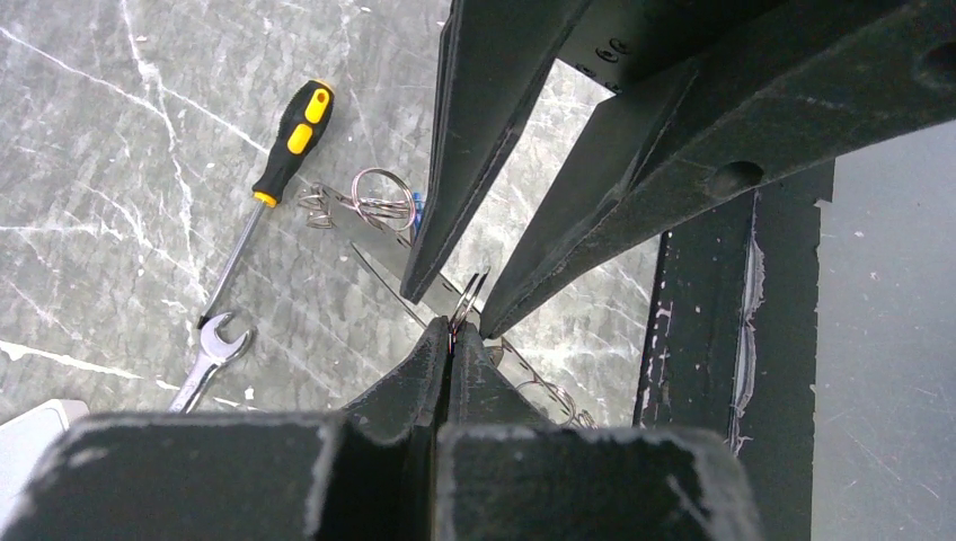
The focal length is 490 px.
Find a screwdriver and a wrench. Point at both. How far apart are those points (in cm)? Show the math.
Screwdriver: pixel (307, 113), depth ≈ 35.6 cm
Wrench: pixel (220, 352), depth ≈ 32.6 cm
Offset in the image plane ≈ 17.7 cm
Depth offset = 35.6 - 32.6 = 3.0 cm
Total distance = √(offset in the image plane² + depth offset²) = √(17.7² + 3.0²) = 18.0 cm
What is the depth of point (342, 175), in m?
0.37
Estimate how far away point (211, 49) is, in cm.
40.3
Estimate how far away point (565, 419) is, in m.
0.33
